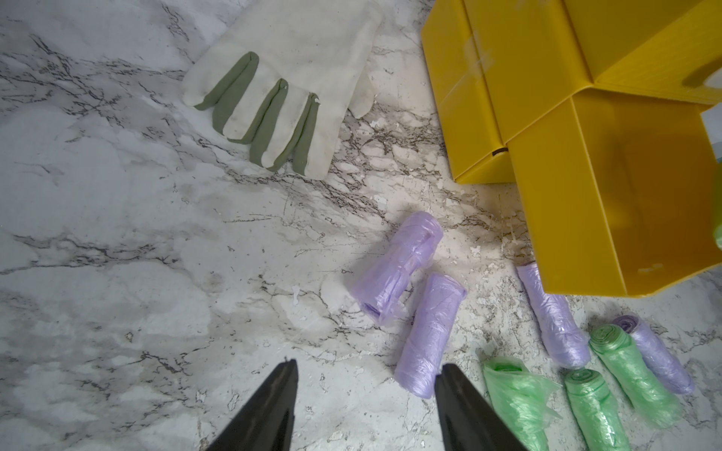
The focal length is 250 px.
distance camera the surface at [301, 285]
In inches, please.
About 8.8 inches from the camera.
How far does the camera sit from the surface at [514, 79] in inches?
It's roughly 8.2 inches from the lens.
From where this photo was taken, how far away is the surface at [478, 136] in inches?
Depth: 9.7 inches.
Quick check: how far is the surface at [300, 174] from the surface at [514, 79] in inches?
That's roughly 7.8 inches.
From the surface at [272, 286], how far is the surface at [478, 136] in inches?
Roughly 9.1 inches in a straight line.
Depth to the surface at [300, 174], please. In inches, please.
Close to 9.5 inches.
